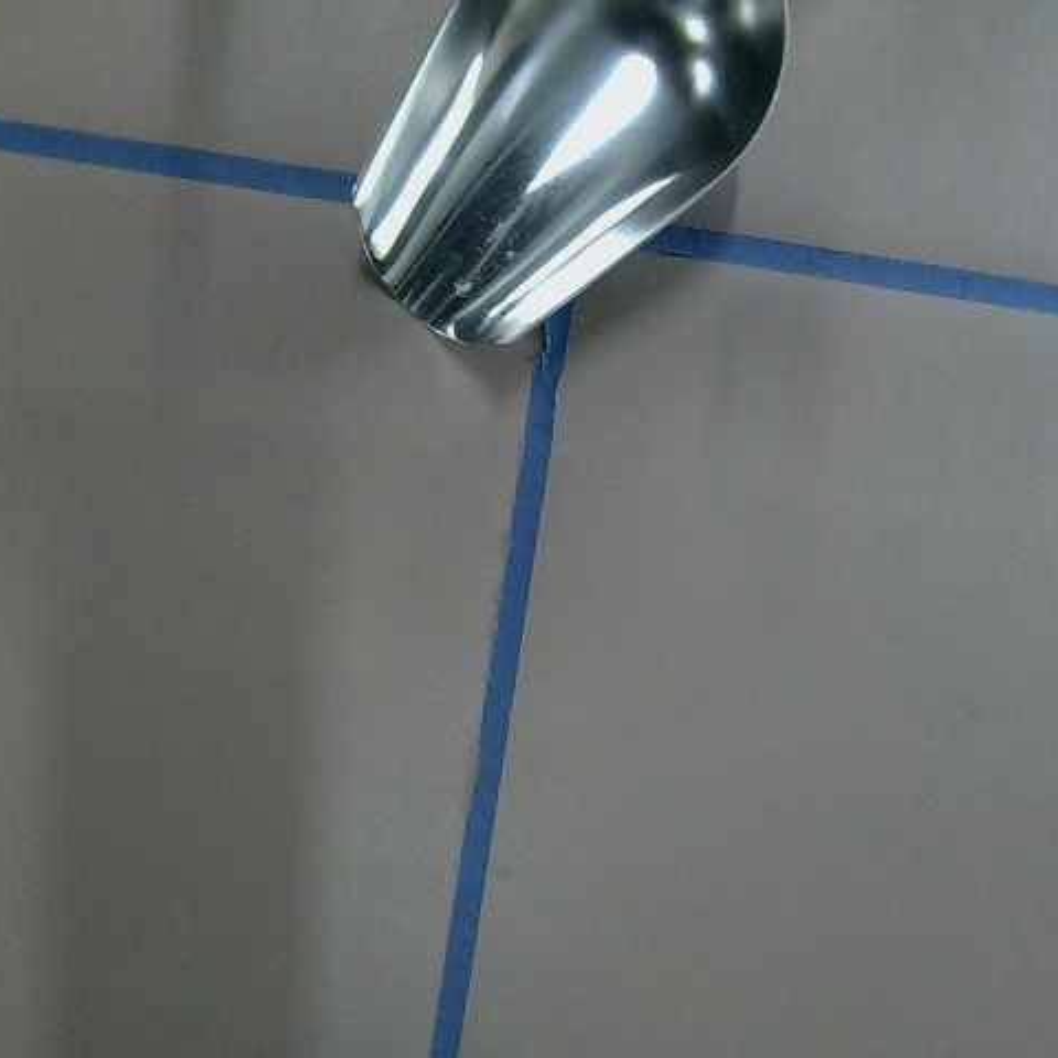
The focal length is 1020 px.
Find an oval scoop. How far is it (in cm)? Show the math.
Pixel: (558, 126)
Edge pixels: (364, 170), (726, 170)
Span in pixels = 726 − 364 = 362 px
Real span ≈ 11.3 cm
Depth = focal length × real span / span in pixels = 1020 × 11.3 / 362 = 31.8 cm
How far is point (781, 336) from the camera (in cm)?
34.5
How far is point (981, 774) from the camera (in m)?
0.36
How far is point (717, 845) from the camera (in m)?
0.36
